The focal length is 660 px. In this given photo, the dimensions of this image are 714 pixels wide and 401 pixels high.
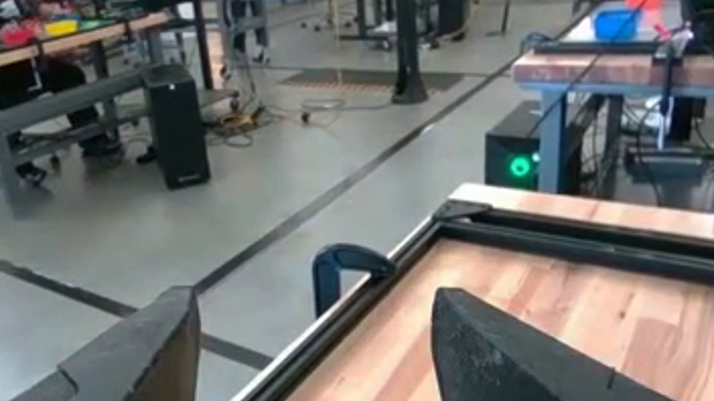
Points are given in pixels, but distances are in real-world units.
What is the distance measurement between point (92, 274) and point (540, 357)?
113.00 inches

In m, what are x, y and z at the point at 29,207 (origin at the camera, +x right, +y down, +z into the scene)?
(-1.819, 0.038, 3.433)

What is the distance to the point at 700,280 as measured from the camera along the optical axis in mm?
743

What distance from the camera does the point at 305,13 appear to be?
6.32 meters

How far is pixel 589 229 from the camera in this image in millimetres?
843

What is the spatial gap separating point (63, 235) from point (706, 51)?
106.79 inches

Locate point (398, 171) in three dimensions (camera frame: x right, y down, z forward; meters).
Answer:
(0.205, -0.155, 3.534)

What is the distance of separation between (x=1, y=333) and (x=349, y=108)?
9.640 feet

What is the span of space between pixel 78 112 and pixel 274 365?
356.9 centimetres

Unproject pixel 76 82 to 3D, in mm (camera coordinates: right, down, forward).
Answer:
(-1564, -664, 3484)

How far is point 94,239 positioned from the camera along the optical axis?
301.3 centimetres

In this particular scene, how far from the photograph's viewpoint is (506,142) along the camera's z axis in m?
2.36

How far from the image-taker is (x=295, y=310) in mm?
2368

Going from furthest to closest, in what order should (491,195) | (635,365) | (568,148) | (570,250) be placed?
(568,148), (491,195), (570,250), (635,365)

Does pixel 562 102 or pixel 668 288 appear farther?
pixel 562 102

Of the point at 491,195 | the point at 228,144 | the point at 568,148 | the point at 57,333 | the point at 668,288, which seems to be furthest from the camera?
the point at 228,144

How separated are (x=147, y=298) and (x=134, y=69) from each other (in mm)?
1597

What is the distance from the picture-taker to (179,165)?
3.49 metres

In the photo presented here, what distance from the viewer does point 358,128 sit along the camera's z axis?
424.5 centimetres

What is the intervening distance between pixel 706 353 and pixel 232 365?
1.68 m

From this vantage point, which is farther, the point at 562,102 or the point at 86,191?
the point at 86,191

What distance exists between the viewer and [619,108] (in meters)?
2.80

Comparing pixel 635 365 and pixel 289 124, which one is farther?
pixel 289 124
